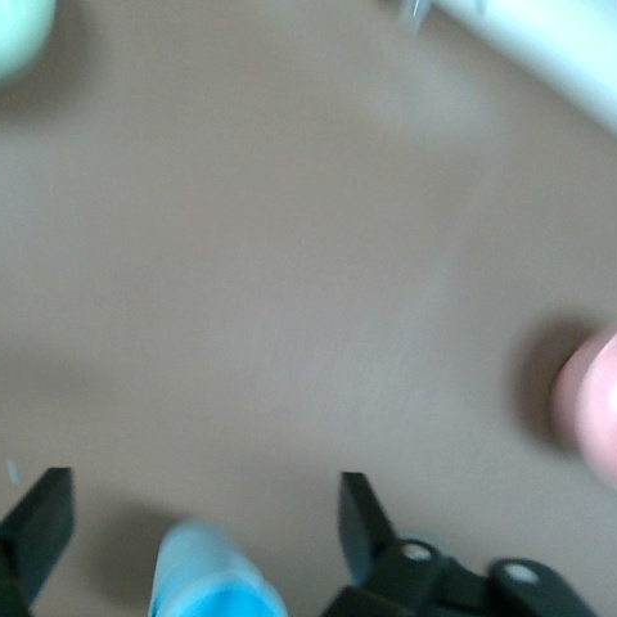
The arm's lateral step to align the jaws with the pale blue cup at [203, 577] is 1 centimeter left.
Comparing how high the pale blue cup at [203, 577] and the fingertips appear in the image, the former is lower.
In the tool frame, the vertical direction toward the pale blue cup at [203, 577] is down.
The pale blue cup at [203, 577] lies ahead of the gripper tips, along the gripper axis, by 14 centimeters.
